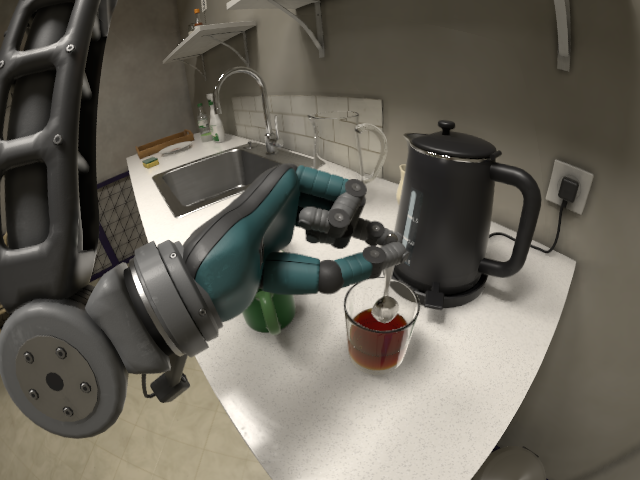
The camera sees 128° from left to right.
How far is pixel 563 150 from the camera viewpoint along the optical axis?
373 millimetres

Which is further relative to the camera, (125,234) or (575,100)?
(125,234)

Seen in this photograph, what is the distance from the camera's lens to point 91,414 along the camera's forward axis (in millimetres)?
83

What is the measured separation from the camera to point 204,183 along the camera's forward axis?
1.179m

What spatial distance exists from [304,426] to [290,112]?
0.999 m

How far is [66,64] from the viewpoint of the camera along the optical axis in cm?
7.9

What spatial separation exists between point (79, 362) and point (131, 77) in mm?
2357

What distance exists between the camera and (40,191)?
8.5 centimetres

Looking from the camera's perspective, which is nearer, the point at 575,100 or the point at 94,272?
the point at 575,100

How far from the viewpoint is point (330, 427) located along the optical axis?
0.259m

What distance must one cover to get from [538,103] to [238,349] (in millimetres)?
645

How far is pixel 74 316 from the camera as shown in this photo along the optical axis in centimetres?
8.6

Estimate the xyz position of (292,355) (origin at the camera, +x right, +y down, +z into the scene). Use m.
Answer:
(-0.035, 0.146, 0.343)

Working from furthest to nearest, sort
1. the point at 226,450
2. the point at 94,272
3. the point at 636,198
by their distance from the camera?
the point at 94,272
the point at 226,450
the point at 636,198

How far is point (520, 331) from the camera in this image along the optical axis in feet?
1.060

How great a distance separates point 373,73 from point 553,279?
24.73 inches

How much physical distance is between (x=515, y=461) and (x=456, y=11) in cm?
112.2

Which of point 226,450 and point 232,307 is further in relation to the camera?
point 226,450

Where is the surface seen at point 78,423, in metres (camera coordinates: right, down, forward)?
(-0.111, 0.084, 0.079)

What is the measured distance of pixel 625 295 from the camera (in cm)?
33.1

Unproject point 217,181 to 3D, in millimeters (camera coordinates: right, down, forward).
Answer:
(-461, -263, 1215)

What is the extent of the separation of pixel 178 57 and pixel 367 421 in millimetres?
1884

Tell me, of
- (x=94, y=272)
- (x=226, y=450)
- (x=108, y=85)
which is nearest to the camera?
(x=226, y=450)
